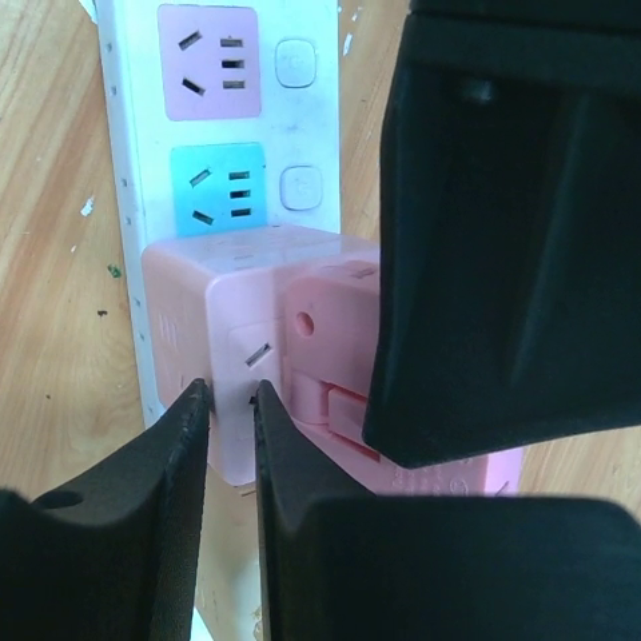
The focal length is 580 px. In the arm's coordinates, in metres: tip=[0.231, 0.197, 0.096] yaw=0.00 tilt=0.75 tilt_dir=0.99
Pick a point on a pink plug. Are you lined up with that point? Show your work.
Pink plug: pixel (335, 347)
Going straight down, the gripper lands at: (152, 328)
Offset right in the picture ≈ 0.017 m
Offset up in the picture ≈ 0.016 m, after correcting for the viewing angle (in raw pixels, the point is below the landing spot)
Picture right, in the arm's axes = (cos(yaw), sin(yaw)) = (cos(0.00), sin(0.00)) = (1.000, 0.000)
Picture up, in the arm's axes = (-sin(yaw), cos(yaw)) = (0.000, 1.000)
Move = offset right × picture right + offset up × picture up = 0.017 × (1.000, 0.000) + 0.016 × (0.000, 1.000) = (0.017, 0.016) m
Target = tip + move = (0.231, 0.197) + (0.017, 0.016) = (0.248, 0.213) m
Length of the move = √(0.017² + 0.016²) = 0.023 m
Lined up (within 0.02 m)? 0.023 ≥ 0.02, so no
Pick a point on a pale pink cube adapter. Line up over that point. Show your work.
Pale pink cube adapter: pixel (194, 301)
Going straight down, the gripper lands at: (152, 328)
Offset right in the picture ≈ -0.006 m, after correcting for the viewing angle (in raw pixels, the point is right of the landing spot)
Offset up in the picture ≈ 0.023 m
Picture right, in the arm's axes = (cos(yaw), sin(yaw)) = (cos(0.00), sin(0.00)) = (1.000, 0.000)
Picture up, in the arm's axes = (-sin(yaw), cos(yaw)) = (0.000, 1.000)
Move = offset right × picture right + offset up × picture up = -0.006 × (1.000, 0.000) + 0.023 × (0.000, 1.000) = (-0.006, 0.023) m
Target = tip + move = (0.231, 0.197) + (-0.006, 0.023) = (0.225, 0.220) m
Length of the move = √((-0.006)² + 0.023²) = 0.024 m
Lined up to begin with (within 0.02 m)? 0.024 ≥ 0.02, so no
